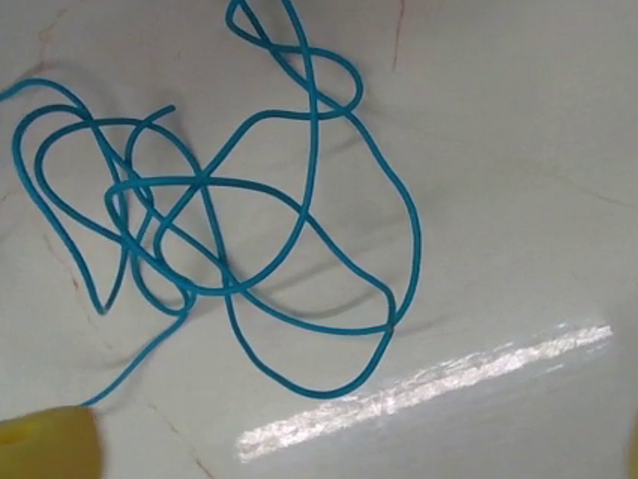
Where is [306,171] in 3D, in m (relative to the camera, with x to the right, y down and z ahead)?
(-0.003, -0.019, 0.165)

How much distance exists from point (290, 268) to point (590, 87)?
9.5 cm

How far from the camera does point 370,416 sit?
7.12 inches

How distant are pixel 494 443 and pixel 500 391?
0.058ft

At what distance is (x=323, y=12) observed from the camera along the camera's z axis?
0.153 metres

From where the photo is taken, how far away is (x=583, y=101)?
0.468 ft

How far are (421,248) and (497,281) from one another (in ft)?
0.075

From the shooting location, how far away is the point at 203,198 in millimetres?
175

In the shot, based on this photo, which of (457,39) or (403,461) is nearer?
(457,39)

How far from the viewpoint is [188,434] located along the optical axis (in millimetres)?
199

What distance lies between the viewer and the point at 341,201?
16.5 centimetres

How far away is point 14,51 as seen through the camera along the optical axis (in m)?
0.178

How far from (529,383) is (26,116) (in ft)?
0.553

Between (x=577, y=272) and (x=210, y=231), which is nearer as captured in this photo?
(x=577, y=272)

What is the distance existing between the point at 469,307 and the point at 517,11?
0.079 meters

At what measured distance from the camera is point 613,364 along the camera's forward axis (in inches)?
6.22

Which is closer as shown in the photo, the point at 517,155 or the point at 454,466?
the point at 517,155

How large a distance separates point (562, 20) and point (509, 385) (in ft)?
0.327

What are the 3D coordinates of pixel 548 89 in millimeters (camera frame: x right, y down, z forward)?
(58, -38, 144)

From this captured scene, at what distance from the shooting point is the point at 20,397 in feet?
0.698

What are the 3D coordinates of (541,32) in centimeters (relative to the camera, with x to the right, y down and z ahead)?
(5.5, -5.1, 14.1)
